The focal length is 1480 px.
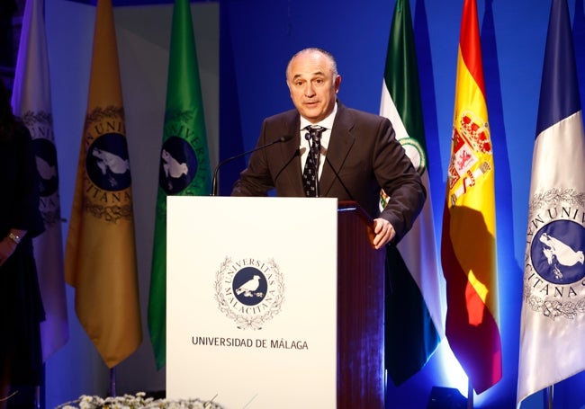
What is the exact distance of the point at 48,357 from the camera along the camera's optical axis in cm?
797

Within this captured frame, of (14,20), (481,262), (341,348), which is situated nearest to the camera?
(341,348)

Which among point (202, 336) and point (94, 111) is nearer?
point (202, 336)

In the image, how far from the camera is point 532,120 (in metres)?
7.83

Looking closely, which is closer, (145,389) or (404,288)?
(404,288)

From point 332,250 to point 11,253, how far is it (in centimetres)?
315

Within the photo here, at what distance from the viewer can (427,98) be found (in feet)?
26.8

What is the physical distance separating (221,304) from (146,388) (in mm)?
5464

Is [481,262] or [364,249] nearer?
[364,249]

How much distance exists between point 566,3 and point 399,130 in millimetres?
1109

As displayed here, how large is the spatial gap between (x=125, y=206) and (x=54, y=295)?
62cm

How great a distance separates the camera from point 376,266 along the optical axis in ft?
15.5

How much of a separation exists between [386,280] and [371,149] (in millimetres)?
800

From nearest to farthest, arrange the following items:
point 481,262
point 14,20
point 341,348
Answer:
point 341,348 → point 481,262 → point 14,20

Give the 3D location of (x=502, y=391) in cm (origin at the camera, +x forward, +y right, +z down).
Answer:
(807, 115, 102)

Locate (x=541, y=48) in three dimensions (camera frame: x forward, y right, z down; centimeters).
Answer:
(774, 130, -82)

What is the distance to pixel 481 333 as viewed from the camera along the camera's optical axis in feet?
24.4

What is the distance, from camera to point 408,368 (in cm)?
765

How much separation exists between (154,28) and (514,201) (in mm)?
2598

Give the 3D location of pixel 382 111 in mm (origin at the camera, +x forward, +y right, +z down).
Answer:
(7695, 471, -488)

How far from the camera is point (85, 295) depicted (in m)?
8.20

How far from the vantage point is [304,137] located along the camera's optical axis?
5.41 metres

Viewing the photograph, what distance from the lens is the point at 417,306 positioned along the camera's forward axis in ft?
25.1
